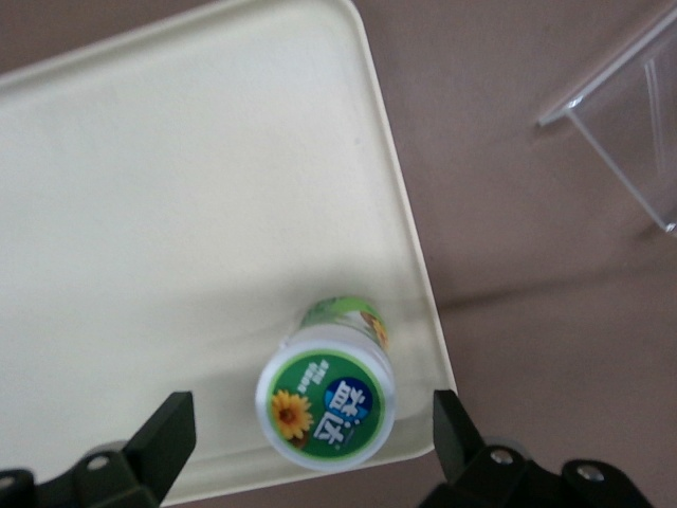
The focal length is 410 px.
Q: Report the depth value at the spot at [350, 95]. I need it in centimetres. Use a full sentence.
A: The spot at [350, 95] appears at a camera distance of 22.1 centimetres.
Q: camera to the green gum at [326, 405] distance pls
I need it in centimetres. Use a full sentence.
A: The green gum at [326, 405] sits 16.1 centimetres from the camera.
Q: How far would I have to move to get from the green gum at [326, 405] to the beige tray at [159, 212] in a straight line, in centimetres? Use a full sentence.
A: Taking depth into account, the green gum at [326, 405] and the beige tray at [159, 212] are 15.3 centimetres apart.
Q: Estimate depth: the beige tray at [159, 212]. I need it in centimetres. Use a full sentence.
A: From the lens, the beige tray at [159, 212] is about 23.8 centimetres away.
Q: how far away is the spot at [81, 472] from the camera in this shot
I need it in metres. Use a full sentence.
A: The z-distance from the camera to the spot at [81, 472] is 0.093 metres.
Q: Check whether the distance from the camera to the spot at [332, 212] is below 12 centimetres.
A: no
